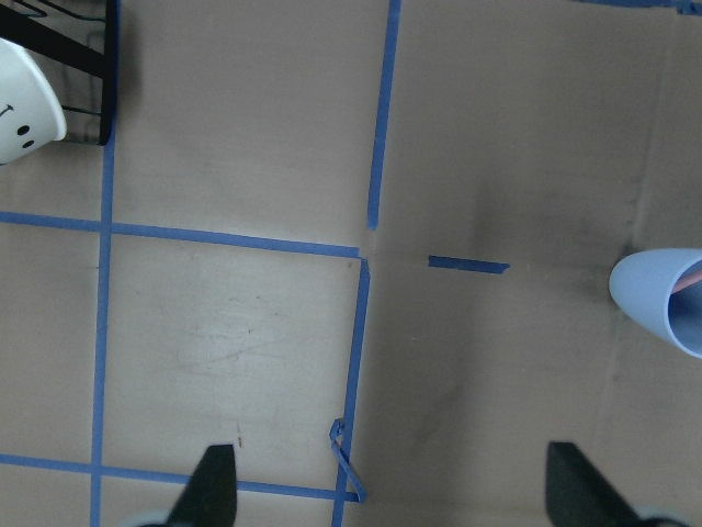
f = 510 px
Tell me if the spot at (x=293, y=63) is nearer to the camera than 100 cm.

yes

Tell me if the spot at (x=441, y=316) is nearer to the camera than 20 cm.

no

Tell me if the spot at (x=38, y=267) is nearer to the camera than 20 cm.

no

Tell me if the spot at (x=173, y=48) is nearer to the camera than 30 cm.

no

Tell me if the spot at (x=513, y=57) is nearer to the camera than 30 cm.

no

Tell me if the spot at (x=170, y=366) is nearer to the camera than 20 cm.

no

